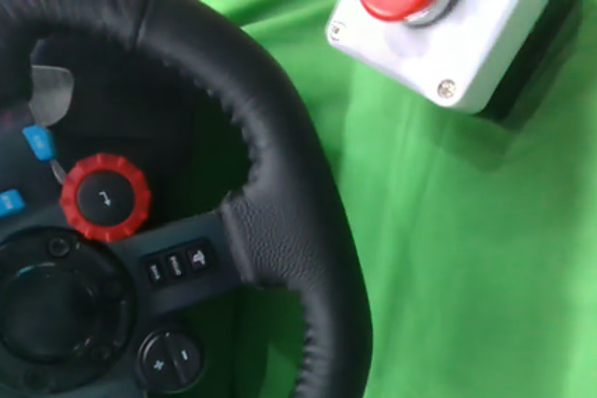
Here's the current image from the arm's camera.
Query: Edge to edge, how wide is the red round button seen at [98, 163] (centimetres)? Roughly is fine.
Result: 3 cm
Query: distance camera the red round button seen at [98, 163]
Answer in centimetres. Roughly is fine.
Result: 25 cm
